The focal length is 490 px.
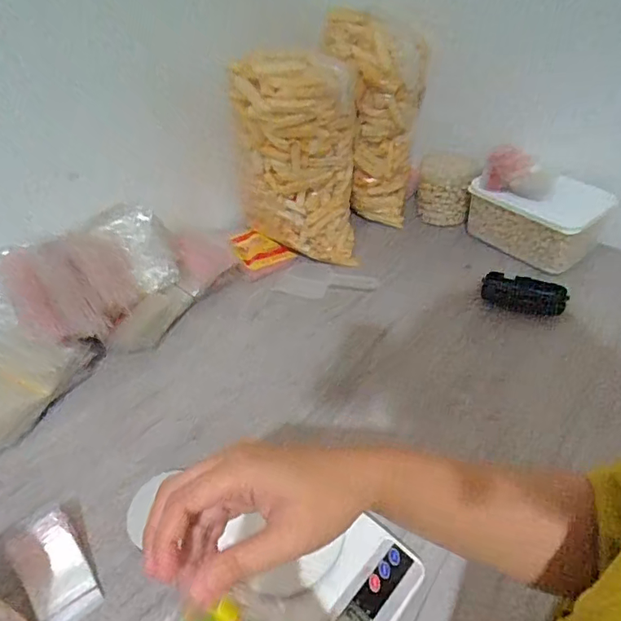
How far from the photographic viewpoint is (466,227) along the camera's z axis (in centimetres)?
79.8

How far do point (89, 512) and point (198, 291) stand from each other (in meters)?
0.332

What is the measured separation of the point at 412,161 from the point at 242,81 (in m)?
0.307

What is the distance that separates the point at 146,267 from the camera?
0.685 m

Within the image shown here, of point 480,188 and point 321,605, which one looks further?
point 480,188

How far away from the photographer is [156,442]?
593 mm

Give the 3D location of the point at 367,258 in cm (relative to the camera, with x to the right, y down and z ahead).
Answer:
(9.3, -8.5, 80.1)

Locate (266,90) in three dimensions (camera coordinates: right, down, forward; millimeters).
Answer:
(-58, -287, 635)

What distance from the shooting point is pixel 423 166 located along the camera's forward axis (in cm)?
79.4

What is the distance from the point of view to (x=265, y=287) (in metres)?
0.738

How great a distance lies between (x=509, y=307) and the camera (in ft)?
2.251

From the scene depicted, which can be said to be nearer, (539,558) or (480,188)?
(539,558)

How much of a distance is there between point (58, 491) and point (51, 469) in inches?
1.16

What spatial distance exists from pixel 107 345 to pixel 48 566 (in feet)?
0.872

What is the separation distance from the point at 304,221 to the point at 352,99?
185mm

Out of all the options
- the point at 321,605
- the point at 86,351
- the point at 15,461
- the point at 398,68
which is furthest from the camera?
the point at 398,68

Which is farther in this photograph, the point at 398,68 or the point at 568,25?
the point at 398,68

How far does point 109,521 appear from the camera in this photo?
1.713ft

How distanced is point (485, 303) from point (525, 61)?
0.312 m

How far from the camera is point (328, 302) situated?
2.406 feet

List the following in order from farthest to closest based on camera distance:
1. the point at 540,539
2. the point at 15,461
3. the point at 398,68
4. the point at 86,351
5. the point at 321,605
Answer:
the point at 398,68 > the point at 86,351 > the point at 15,461 > the point at 321,605 > the point at 540,539

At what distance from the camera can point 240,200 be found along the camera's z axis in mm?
721

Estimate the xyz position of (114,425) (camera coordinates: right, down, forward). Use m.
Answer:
(-0.245, 0.144, 0.606)
